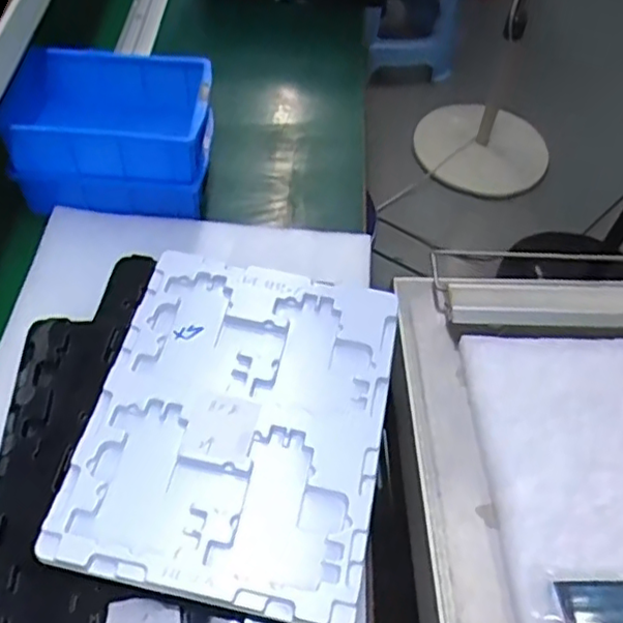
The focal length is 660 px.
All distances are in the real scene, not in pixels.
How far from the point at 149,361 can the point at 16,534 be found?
0.16 meters

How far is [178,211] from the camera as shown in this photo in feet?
2.25

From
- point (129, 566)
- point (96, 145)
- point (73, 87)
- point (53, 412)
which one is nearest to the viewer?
point (129, 566)

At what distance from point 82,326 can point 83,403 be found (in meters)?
0.08

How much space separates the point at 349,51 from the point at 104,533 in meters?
0.78

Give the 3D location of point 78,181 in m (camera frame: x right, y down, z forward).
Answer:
(-0.235, -0.131, 0.660)

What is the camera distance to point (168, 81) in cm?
69.5

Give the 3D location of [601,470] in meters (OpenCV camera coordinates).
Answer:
(0.257, 0.140, 0.600)

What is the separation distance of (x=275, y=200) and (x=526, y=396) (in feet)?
1.11

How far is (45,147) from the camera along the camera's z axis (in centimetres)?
62.3

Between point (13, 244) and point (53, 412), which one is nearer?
point (53, 412)

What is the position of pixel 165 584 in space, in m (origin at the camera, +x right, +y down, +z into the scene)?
(-0.096, 0.179, 0.438)

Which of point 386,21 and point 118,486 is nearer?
point 118,486

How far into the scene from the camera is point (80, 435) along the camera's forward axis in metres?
0.49

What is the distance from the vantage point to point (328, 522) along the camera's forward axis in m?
0.47

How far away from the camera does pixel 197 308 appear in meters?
0.57

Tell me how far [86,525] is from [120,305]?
0.641 ft

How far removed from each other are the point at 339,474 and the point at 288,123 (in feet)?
1.56

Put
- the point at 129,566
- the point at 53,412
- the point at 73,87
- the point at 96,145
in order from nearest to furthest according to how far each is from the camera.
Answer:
the point at 129,566
the point at 53,412
the point at 96,145
the point at 73,87

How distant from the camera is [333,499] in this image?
483mm

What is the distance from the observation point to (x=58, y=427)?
51.8 cm

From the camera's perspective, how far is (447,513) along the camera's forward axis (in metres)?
0.58

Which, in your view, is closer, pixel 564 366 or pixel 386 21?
pixel 564 366
